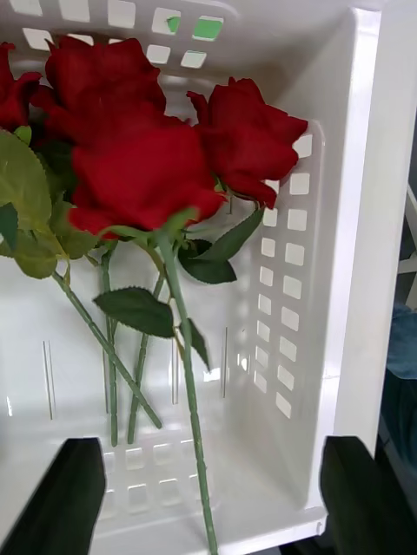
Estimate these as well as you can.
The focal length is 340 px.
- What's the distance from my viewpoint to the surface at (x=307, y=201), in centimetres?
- About 23.2 cm
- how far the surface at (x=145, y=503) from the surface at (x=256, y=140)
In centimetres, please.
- About 27.8 cm
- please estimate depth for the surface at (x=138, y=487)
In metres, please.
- About 0.278 m
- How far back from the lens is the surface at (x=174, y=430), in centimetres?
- About 32.6 cm
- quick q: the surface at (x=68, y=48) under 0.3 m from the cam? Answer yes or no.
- Yes
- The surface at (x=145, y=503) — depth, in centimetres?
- About 26.4 cm
